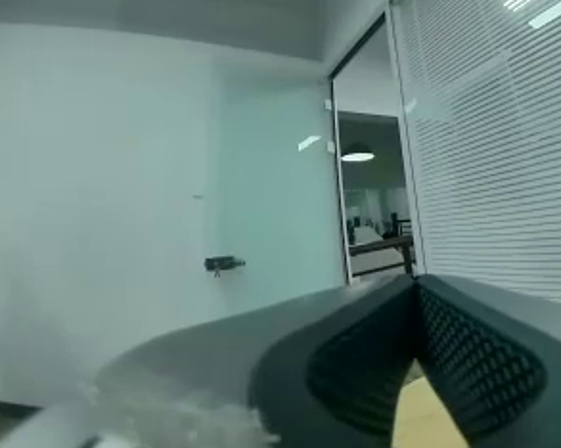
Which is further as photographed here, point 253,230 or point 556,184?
point 253,230

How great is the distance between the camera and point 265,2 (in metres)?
2.021

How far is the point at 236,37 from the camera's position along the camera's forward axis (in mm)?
1984

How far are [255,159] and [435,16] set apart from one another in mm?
1421

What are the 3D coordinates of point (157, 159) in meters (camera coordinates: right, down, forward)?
(-0.775, -0.355, 1.876)

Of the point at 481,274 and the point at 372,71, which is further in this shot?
the point at 372,71

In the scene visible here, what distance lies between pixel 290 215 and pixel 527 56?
1669 mm

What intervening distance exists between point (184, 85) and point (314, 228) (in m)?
1.300

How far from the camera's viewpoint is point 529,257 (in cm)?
69.7

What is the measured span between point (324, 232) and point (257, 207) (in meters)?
0.479

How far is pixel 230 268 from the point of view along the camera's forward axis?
6.359 ft

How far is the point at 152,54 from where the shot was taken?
184.6cm

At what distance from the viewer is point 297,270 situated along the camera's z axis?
202.0cm

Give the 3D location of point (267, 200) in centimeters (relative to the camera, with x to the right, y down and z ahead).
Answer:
(-8.9, -15.2, 198.9)

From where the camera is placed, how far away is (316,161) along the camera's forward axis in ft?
6.707

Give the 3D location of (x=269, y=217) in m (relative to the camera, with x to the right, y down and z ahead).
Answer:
(-0.074, -0.042, 1.987)

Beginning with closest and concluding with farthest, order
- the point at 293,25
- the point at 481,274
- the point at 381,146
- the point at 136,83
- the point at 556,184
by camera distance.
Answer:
1. the point at 556,184
2. the point at 481,274
3. the point at 136,83
4. the point at 293,25
5. the point at 381,146

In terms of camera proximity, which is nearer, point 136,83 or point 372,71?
point 136,83

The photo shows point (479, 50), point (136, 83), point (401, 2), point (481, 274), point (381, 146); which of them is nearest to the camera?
point (479, 50)

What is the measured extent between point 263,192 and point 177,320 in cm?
94.0

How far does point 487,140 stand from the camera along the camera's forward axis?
0.770m

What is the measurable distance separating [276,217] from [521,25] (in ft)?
5.701

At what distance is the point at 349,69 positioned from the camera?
6.888 feet
